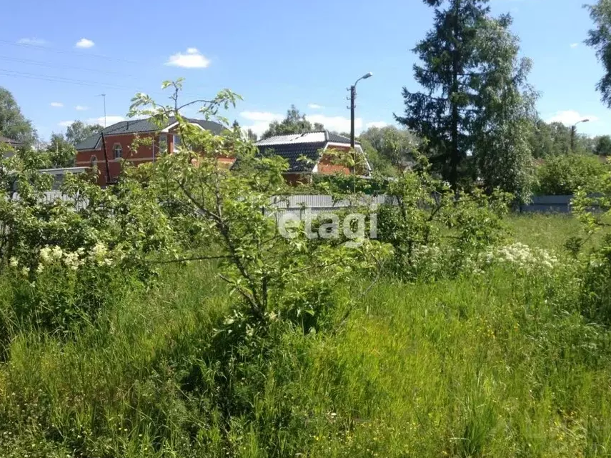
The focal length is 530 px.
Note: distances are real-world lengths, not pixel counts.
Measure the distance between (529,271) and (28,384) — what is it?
519 centimetres

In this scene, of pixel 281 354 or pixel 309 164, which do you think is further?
pixel 309 164

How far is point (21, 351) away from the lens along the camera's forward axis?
14.4ft

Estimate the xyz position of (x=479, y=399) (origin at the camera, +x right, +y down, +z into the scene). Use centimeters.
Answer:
(111, 109, 335)

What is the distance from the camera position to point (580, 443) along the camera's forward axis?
302cm

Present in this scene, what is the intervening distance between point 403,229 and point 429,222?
507 mm

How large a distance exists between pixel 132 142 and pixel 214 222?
43.9 inches

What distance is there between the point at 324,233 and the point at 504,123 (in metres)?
23.3

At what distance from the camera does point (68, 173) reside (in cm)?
675

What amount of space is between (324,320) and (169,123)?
1.93m

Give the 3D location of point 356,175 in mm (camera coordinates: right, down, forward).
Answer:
(696, -733, 7226)

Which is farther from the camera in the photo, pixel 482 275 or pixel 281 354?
pixel 482 275

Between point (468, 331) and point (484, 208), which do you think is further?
point (484, 208)

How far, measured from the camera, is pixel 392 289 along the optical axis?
5800 millimetres

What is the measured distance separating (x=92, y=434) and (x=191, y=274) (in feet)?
10.9

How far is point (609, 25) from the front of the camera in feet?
86.2

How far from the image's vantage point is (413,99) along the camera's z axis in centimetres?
2725

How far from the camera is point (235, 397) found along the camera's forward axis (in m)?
3.46

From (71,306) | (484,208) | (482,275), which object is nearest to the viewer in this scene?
(71,306)

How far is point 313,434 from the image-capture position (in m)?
3.20

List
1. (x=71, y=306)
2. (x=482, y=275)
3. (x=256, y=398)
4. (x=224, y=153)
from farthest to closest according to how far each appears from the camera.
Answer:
(x=482, y=275) → (x=71, y=306) → (x=224, y=153) → (x=256, y=398)

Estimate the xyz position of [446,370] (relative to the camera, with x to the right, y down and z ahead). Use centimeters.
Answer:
(105, 105, 389)

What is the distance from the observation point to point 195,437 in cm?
331
